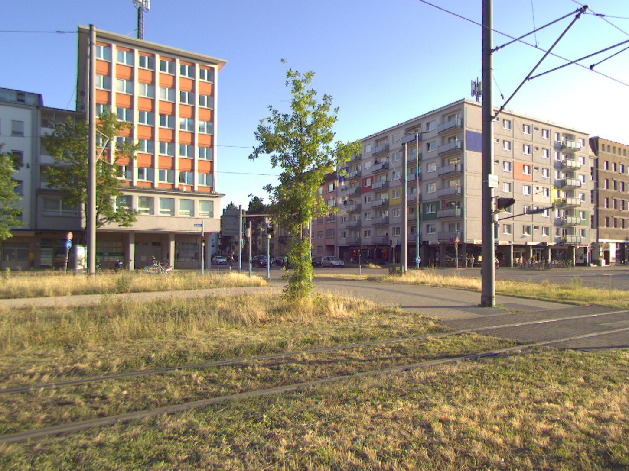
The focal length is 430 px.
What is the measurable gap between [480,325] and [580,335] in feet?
5.66

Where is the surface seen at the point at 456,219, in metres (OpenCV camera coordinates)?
(18.85, -2.01, 56.48)

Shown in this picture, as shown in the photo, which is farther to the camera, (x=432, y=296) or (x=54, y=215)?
(x=54, y=215)

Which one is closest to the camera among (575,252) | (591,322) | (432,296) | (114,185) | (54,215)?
(591,322)

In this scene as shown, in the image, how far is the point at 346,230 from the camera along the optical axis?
7788cm

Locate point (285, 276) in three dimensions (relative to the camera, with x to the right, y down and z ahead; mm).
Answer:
(-714, 965, 10420)

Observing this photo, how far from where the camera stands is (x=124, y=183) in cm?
4306

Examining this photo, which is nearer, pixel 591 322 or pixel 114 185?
pixel 591 322

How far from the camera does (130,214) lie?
36.7 m

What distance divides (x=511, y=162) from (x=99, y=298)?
6015 centimetres

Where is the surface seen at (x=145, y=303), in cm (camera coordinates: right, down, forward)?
(-423, 164, 1067)

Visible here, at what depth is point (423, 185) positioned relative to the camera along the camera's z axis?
6096 cm

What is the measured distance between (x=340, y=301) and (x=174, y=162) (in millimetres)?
39012

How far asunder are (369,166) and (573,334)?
6591cm

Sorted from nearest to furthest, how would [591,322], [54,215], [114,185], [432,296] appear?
[591,322]
[432,296]
[114,185]
[54,215]

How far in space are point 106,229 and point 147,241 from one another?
175 inches

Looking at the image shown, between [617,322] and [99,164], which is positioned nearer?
[617,322]

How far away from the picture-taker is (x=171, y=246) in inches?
1865

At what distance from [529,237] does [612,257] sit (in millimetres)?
23467

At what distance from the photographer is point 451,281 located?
713 inches

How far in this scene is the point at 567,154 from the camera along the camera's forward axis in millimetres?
67877

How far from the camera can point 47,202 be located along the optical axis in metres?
46.3

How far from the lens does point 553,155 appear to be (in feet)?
217
